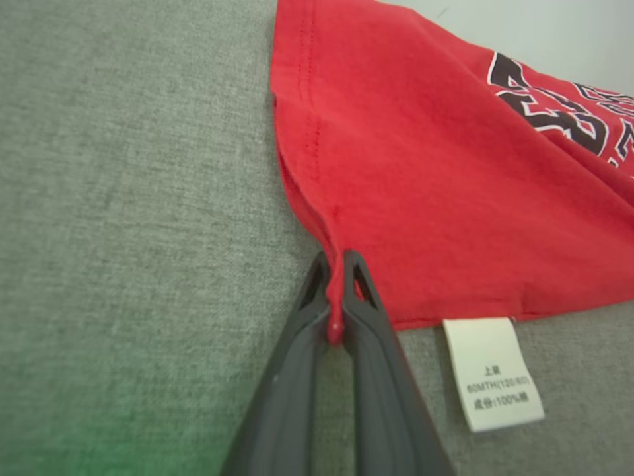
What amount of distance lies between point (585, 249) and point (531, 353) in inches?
2.60

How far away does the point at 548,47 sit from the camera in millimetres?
519

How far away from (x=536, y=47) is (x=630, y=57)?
0.645 feet

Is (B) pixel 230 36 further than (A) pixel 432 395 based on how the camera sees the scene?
Yes

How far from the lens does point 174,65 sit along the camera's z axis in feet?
0.405

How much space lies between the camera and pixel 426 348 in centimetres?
10.2

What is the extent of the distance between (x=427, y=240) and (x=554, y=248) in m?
0.065

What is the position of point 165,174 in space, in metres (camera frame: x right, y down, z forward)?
(-0.046, -0.019, 0.098)

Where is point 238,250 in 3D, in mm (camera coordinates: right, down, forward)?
(-23, 4, 95)

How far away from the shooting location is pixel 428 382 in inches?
3.82

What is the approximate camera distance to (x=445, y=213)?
0.125m

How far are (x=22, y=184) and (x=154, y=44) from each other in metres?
0.077

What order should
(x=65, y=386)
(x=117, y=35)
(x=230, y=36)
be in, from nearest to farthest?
(x=65, y=386), (x=117, y=35), (x=230, y=36)

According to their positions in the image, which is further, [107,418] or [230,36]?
[230,36]

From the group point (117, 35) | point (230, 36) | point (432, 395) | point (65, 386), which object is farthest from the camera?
point (230, 36)

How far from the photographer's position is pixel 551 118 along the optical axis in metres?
0.179

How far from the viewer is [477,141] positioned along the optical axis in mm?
149

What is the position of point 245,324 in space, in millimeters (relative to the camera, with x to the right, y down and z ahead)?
(-19, 23, 87)

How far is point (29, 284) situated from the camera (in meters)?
0.075

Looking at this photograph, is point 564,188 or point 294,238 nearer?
point 294,238

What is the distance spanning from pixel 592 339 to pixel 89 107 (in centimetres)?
20.5

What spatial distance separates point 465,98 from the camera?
14.9 centimetres

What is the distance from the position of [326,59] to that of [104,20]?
0.091 meters
